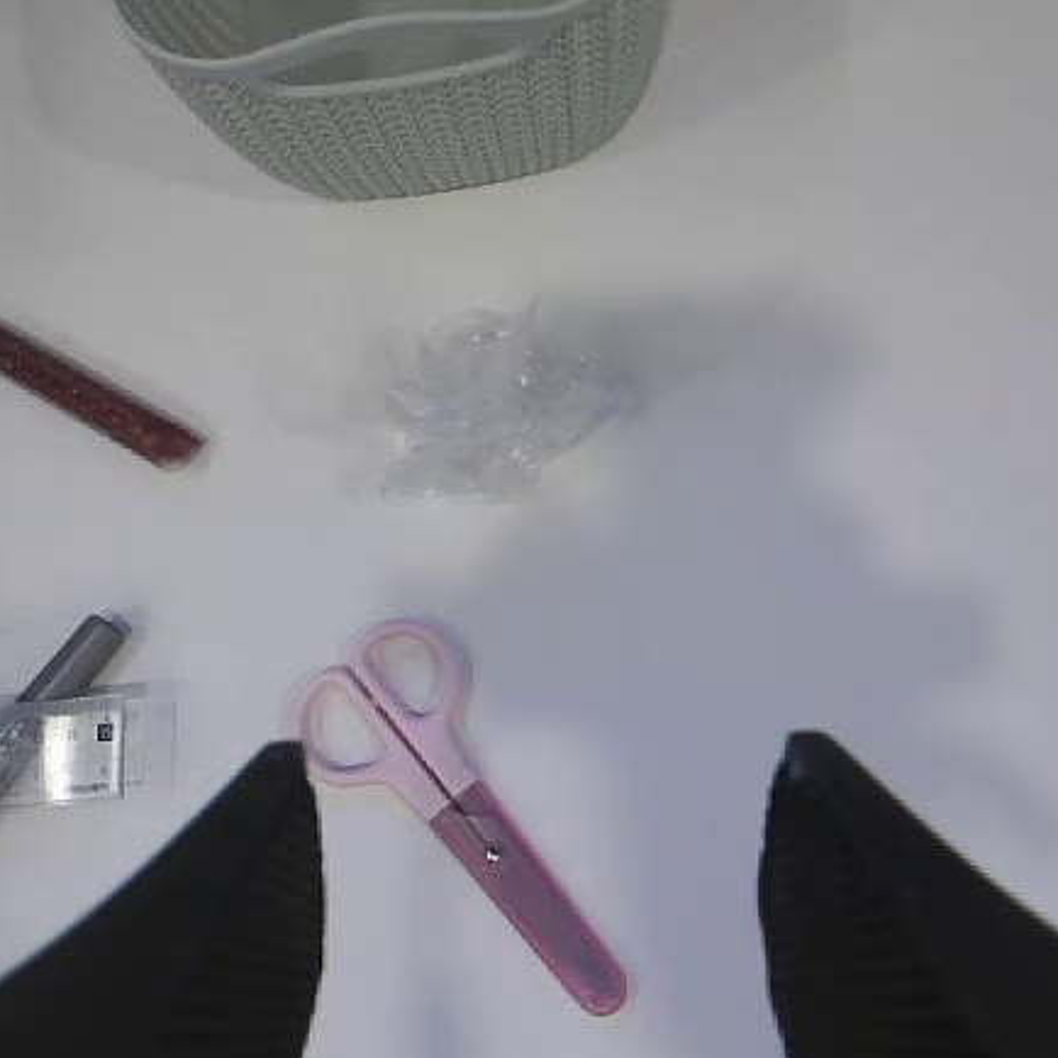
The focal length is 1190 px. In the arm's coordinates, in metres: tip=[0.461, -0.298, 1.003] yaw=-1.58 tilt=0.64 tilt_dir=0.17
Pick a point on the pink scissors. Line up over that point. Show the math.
Pink scissors: at (466, 825)
Spot straight below the gripper: (620, 766)
Gap right in the image ≈ -0.043 m
Gap up in the image ≈ -0.015 m
Image right, in the arm's axes = (cos(yaw), sin(yaw)) = (cos(-1.58), sin(-1.58)) = (-0.009, -1.000)
Image up, in the arm's axes = (-sin(yaw), cos(yaw)) = (1.000, -0.009)
Move = gap right × image right + gap up × image up = -0.043 × (-0.009, -1.000) + (-0.015) × (1.000, -0.009) = (-0.015, 0.043) m
New position = tip + move = (0.461, -0.298) + (-0.015, 0.043) = (0.446, -0.255) m
Length of the move = √((-0.015)² + 0.043²) = 0.046 m
Lined up to begin with (within 0.02 m)? 0.046 ≥ 0.02, so no
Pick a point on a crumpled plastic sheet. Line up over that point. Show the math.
Crumpled plastic sheet: at (481, 408)
Spot straight below the gripper: (620, 766)
Gap right in the image ≈ -0.041 m
Gap up in the image ≈ 0.110 m
Image right, in the arm's axes = (cos(yaw), sin(yaw)) = (cos(-1.58), sin(-1.58)) = (-0.009, -1.000)
Image up, in the arm's axes = (-sin(yaw), cos(yaw)) = (1.000, -0.009)
Move = gap right × image right + gap up × image up = -0.041 × (-0.009, -1.000) + 0.110 × (1.000, -0.009) = (0.110, 0.040) m
New position = tip + move = (0.461, -0.298) + (0.110, 0.040) = (0.571, -0.258) m
Length of the move = √(0.110² + 0.040²) = 0.117 m
Lined up to begin with (within 0.02 m)? 0.117 ≥ 0.02, so no
